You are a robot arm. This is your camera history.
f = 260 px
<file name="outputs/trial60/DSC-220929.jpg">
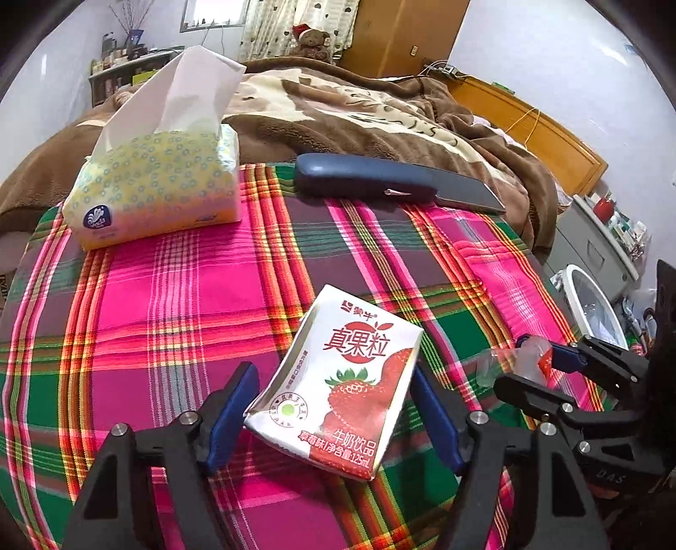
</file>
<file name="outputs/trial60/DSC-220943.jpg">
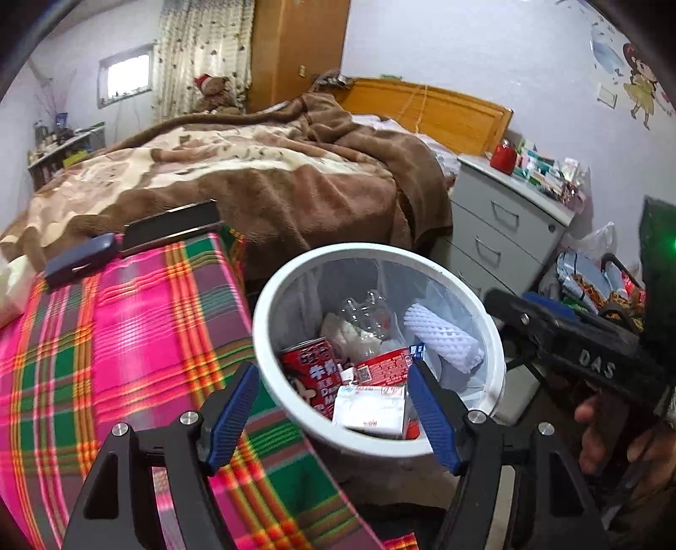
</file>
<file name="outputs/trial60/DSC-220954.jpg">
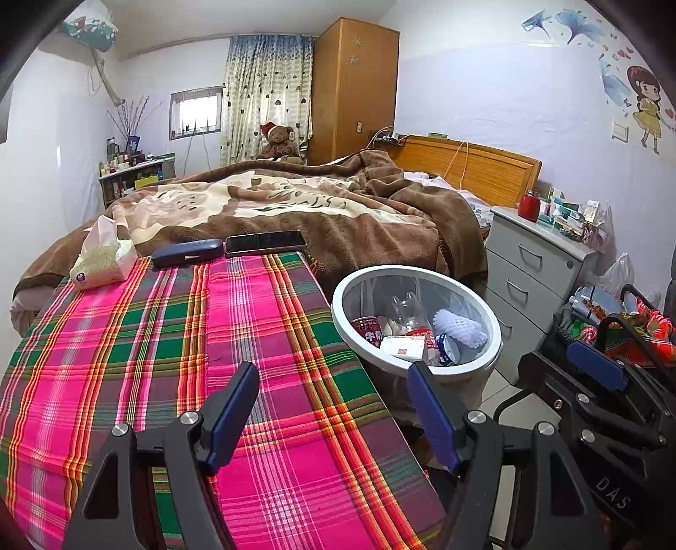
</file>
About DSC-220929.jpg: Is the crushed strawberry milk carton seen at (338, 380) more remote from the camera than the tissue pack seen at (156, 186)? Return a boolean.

false

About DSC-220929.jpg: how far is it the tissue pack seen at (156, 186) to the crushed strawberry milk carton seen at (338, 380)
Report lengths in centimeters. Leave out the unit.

15.5

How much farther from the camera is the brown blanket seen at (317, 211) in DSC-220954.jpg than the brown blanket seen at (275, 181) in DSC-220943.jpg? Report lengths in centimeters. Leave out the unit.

19.8

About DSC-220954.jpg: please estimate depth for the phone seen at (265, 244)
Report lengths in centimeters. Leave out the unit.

47.7

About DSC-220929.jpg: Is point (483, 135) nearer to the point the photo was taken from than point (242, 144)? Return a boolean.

false

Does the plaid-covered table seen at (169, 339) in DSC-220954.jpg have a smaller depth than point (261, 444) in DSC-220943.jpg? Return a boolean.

false

